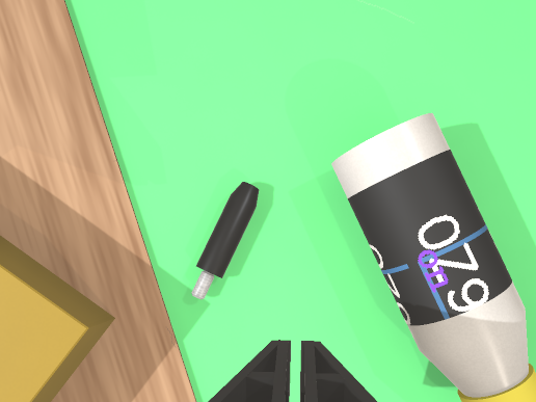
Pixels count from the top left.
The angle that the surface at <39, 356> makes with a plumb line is 90°.
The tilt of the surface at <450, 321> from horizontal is 35°.
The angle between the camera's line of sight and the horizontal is 81°.
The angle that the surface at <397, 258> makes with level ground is 58°.
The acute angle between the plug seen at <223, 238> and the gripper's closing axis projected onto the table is 66°.
